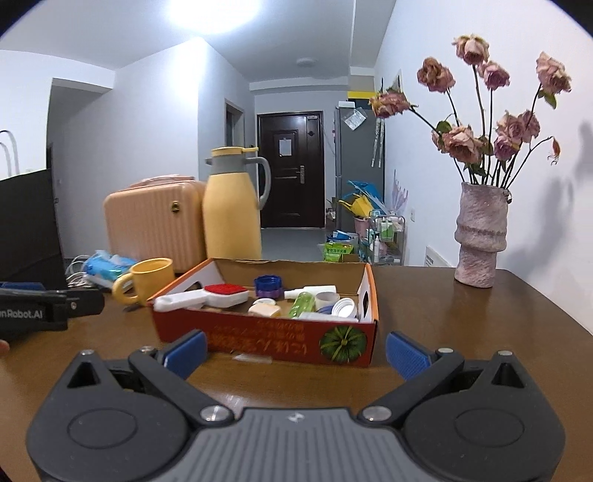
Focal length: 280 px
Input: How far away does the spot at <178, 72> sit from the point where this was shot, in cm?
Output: 229.2 cm
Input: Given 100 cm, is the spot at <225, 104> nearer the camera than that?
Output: No
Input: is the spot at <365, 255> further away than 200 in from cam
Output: No
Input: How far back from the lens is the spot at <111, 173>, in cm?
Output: 274.7 cm
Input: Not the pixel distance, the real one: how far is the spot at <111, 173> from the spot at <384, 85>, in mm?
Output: 3365 mm
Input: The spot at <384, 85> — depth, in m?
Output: 2.346 m
